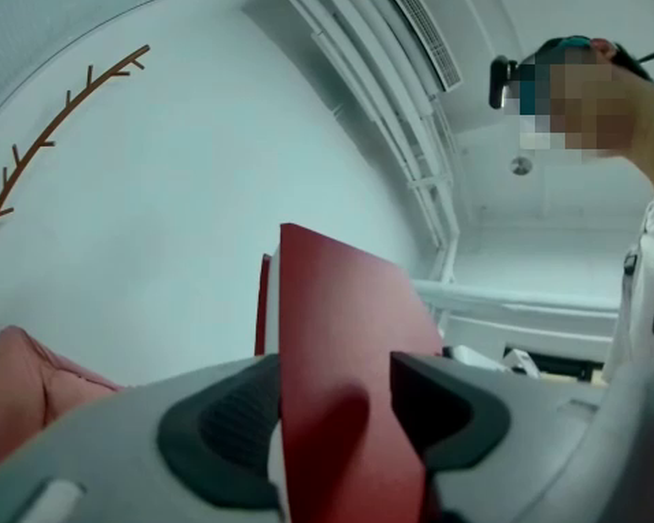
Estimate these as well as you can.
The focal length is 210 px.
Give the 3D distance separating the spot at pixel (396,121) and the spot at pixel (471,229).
189 cm
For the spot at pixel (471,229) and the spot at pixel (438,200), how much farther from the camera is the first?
36 cm
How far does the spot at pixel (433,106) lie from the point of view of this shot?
147 cm
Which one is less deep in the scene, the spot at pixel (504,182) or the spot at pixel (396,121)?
The spot at pixel (396,121)
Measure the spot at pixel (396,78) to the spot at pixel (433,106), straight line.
57 cm
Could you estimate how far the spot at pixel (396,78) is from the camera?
115 cm
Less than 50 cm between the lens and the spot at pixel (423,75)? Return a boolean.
False
